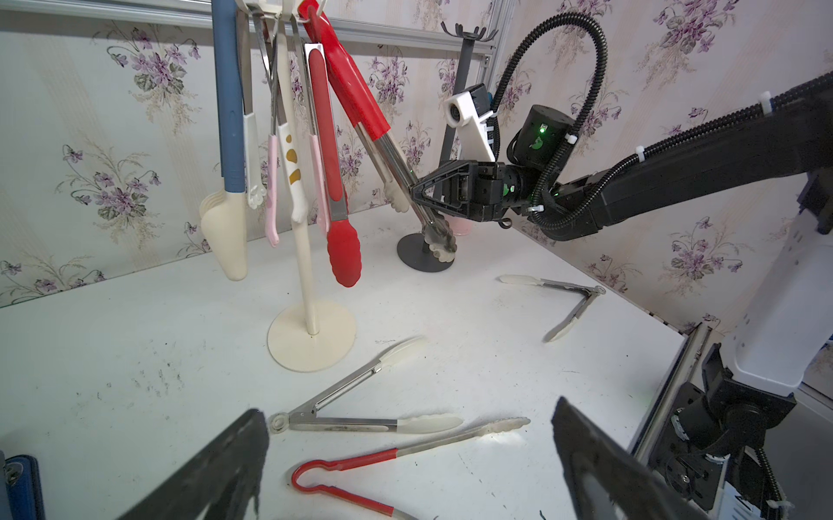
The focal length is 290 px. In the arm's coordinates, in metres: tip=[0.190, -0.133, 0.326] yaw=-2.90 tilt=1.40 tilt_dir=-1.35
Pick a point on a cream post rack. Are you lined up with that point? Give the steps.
Cream post rack: at (328, 346)
Spot straight below the gripper: below the picture
Gap right in the picture ≈ -0.095 m
Gap up in the picture ≈ 0.249 m
Picture right, in the arm's axes = (cos(yaw), sin(yaw)) = (cos(-2.90), sin(-2.90)) = (-0.971, -0.239)
Picture up, in the arm's axes = (-sin(yaw), cos(yaw)) = (0.239, -0.971)
Move = gap right * picture right + gap up * picture up = -0.095 * (-0.971, -0.239) + 0.249 * (0.239, -0.971) = (0.152, -0.219) m
Target = tip + move = (0.190, -0.133) + (0.152, -0.219) = (0.342, -0.352) m
Distance to move = sqrt(0.152^2 + (-0.219)^2) = 0.267 m
Lined up (within 0.02 m)? 0.267 >= 0.02, so no
